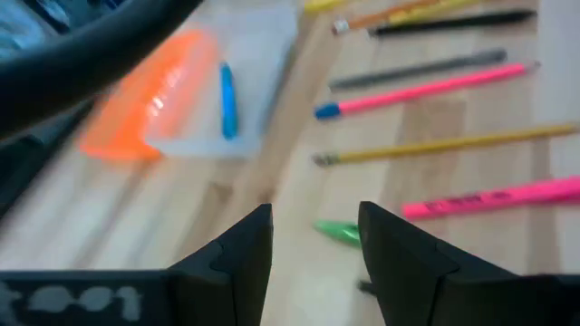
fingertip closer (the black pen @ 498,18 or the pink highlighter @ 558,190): pink highlighter
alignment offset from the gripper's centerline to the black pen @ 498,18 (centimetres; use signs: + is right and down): [18, -9]
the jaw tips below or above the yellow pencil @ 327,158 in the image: below
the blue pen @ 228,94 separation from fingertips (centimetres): 26
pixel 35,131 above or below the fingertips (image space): above
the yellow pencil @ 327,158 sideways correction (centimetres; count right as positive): 2
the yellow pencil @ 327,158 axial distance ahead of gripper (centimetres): 14
